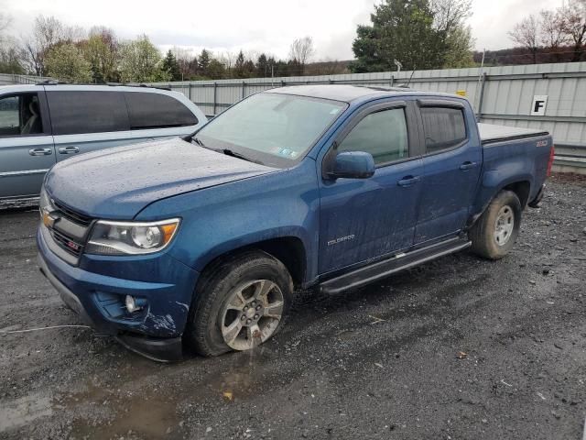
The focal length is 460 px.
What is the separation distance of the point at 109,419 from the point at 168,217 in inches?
46.1

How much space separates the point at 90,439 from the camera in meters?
2.40

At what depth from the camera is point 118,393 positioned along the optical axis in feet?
9.07

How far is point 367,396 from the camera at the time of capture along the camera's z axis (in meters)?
2.87

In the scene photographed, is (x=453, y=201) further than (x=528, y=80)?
No

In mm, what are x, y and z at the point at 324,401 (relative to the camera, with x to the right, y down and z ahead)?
(193, 1106, 2797)

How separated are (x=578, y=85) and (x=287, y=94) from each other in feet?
30.1

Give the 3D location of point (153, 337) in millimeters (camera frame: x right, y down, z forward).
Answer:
(-851, 717, 2787)

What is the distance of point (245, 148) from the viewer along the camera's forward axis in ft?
11.8

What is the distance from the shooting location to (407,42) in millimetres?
29812

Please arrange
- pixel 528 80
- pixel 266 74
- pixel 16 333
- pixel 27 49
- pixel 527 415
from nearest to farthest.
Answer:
pixel 527 415, pixel 16 333, pixel 528 80, pixel 266 74, pixel 27 49

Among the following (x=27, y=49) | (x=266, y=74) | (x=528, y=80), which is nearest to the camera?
(x=528, y=80)

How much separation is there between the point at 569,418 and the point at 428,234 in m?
1.92

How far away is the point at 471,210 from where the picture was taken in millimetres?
4727

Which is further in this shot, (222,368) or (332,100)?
(332,100)

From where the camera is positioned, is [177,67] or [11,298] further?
[177,67]

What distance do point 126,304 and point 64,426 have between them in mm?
707

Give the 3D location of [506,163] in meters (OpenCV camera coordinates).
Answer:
(2.29, -0.60, 4.90)

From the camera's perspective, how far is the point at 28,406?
103 inches

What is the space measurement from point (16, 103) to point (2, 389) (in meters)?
4.43

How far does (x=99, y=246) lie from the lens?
263 cm

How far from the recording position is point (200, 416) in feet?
8.59

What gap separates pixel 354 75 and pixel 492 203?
11.8m
